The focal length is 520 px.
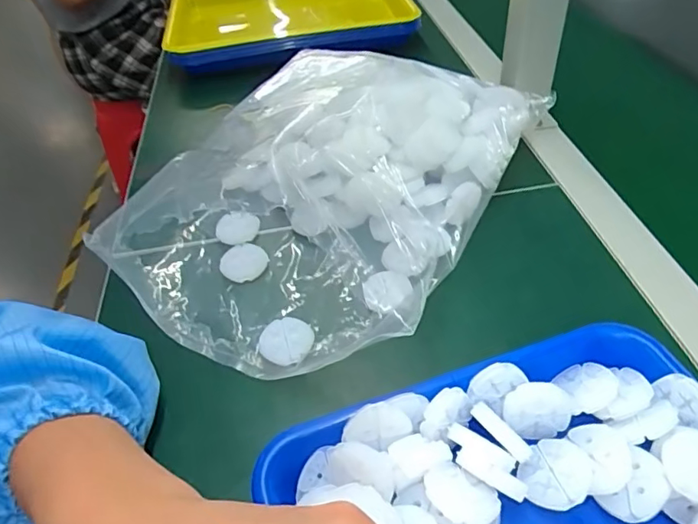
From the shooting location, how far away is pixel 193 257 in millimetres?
442

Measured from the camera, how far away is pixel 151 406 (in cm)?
31.5

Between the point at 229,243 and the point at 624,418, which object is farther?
the point at 229,243

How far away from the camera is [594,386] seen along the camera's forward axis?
0.960 ft

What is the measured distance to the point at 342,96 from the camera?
38.3 cm

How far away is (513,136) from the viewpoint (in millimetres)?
468

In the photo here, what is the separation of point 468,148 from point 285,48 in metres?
0.37

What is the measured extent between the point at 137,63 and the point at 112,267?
101.1 cm

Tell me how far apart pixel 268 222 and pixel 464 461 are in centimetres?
26.9

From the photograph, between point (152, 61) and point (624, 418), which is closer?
point (624, 418)

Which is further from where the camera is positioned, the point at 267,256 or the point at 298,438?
the point at 267,256

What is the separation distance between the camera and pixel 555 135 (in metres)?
0.52

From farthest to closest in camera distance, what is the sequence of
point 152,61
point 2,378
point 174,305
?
point 152,61 > point 174,305 > point 2,378

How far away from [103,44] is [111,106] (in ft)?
0.51

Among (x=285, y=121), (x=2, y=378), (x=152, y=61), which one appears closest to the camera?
(x=2, y=378)

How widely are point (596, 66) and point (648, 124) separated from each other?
4.38 inches

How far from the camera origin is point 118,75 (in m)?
1.23

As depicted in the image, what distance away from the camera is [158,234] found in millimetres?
458

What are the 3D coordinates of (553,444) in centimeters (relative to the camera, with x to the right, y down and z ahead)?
(10.8, 9.6, 27.5)

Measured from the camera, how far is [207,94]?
0.67 metres

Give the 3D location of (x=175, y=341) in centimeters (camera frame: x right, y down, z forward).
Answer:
(-12.5, 5.7, 37.5)

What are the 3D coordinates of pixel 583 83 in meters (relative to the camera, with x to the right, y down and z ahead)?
(0.247, -0.187, 0.547)

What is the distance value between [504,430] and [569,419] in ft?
0.12
